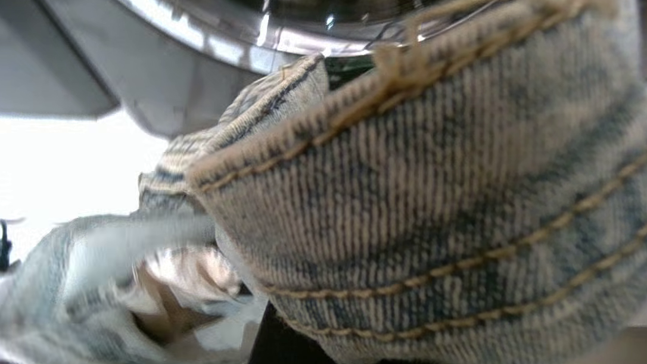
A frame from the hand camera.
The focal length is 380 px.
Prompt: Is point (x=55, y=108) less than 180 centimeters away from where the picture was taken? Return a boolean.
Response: true

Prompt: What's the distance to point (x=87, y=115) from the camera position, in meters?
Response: 0.774 meters

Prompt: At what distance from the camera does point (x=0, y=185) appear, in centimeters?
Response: 74.2 centimeters

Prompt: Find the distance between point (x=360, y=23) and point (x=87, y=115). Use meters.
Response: 0.609 meters

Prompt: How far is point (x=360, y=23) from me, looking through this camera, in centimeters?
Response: 44.3 centimeters

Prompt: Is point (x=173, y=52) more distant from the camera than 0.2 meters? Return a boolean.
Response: true

